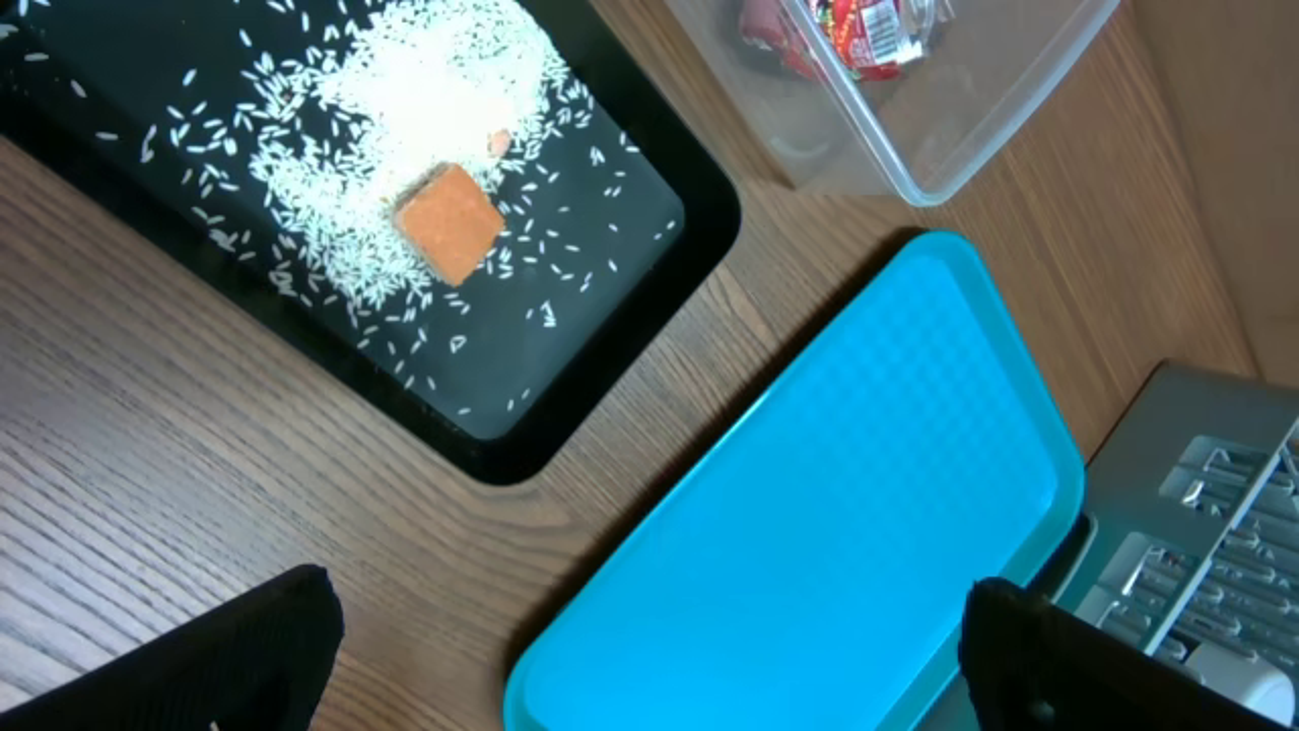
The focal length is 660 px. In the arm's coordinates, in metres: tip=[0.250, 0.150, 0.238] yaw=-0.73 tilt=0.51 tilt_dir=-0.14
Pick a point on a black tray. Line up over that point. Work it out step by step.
Black tray: pixel (494, 399)
Where the gripper would land: (433, 352)
Error right in the image ≈ 0.028 m
Error up in the image ≈ -0.025 m
Image right, in the arm's axes = (cos(yaw), sin(yaw)) = (cos(-0.73), sin(-0.73)) = (0.745, -0.667)
Image up, in the arm's axes = (-sin(yaw), cos(yaw)) = (0.667, 0.745)
Move = error right × image right + error up × image up = 0.028 × (0.745, -0.667) + (-0.025) × (0.667, 0.745) = (0.004, -0.037) m
New position = tip + move = (0.250, 0.150) + (0.004, -0.037) = (0.254, 0.113) m
Length of the move = √(0.004² + (-0.037)²) = 0.037 m
Lined up to begin with (within 0.02 m)? 0.037 ≥ 0.02, so no
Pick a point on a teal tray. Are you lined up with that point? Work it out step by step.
Teal tray: pixel (885, 488)
Where the gripper would land: (433, 352)
Error right in the image ≈ 0.292 m
Error up in the image ≈ -0.110 m
Image right, in the arm's axes = (cos(yaw), sin(yaw)) = (cos(-0.73), sin(-0.73)) = (0.745, -0.667)
Image up, in the arm's axes = (-sin(yaw), cos(yaw)) = (0.667, 0.745)
Move = error right × image right + error up × image up = 0.292 × (0.745, -0.667) + (-0.110) × (0.667, 0.745) = (0.144, -0.277) m
New position = tip + move = (0.250, 0.150) + (0.144, -0.277) = (0.394, -0.127) m
Length of the move = √(0.144² + (-0.277)²) = 0.312 m
Lined up (within 0.02 m)? 0.312 ≥ 0.02, so no
